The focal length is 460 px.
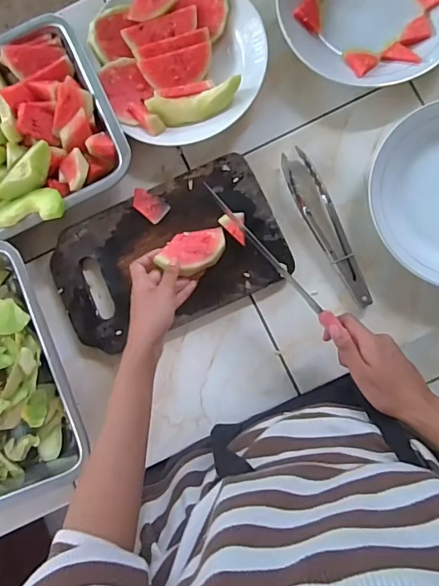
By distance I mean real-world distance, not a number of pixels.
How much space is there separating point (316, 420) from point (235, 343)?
151mm

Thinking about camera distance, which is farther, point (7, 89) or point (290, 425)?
point (7, 89)

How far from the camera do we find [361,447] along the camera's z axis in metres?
0.44

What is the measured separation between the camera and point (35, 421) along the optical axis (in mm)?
561

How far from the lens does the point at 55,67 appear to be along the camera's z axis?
558mm

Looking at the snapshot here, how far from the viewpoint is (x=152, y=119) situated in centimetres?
54.2

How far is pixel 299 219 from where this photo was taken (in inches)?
22.82

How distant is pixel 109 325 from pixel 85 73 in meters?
0.32

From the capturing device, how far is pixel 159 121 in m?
0.55

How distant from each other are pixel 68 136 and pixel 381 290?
430 millimetres

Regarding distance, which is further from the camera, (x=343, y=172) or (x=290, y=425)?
(x=343, y=172)

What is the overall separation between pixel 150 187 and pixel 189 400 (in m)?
0.28

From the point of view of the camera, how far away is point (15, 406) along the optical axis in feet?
1.84

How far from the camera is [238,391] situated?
1.908 ft

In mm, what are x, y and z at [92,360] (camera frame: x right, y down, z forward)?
(-165, 82, 583)

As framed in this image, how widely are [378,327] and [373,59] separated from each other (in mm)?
327

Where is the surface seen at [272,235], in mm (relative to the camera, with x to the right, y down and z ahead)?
(62, -74, 564)

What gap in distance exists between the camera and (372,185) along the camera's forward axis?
549 millimetres

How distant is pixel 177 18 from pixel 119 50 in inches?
3.24

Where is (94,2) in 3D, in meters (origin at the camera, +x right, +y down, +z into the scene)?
(-0.177, -0.410, 0.595)
